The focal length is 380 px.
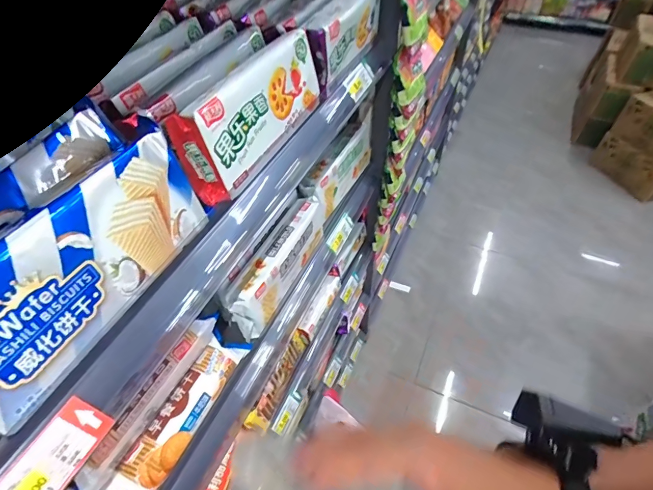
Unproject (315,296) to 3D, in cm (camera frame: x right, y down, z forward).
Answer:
(-2.5, 11.1, 82.9)

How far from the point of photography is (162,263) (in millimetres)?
341

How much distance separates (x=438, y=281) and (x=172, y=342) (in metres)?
1.266

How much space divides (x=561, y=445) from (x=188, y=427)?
39.9cm

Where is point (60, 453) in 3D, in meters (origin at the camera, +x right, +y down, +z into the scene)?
(-0.188, 0.148, 0.270)

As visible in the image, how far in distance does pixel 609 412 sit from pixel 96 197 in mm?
1649

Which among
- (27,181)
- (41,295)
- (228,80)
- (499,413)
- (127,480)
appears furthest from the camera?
(499,413)

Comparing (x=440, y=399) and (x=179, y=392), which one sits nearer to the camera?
(x=179, y=392)

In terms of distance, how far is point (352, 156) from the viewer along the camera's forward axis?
75.4 centimetres

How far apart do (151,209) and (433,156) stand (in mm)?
1386

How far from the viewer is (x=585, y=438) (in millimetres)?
278

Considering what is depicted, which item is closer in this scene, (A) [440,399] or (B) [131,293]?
(B) [131,293]

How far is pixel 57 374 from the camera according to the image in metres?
0.273

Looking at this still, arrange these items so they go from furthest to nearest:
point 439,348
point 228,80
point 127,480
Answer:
point 439,348 > point 127,480 > point 228,80

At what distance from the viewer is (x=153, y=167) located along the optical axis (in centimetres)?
32.1

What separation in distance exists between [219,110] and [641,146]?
2.496m

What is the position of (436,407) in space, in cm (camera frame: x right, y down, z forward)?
(39.3, 57.8, 135.7)

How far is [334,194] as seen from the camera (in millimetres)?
731

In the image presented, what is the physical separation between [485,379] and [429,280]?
41.5 cm

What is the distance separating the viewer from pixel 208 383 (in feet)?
1.623

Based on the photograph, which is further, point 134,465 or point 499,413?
point 499,413

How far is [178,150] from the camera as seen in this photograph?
0.357 m

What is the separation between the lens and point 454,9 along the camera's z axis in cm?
120.2
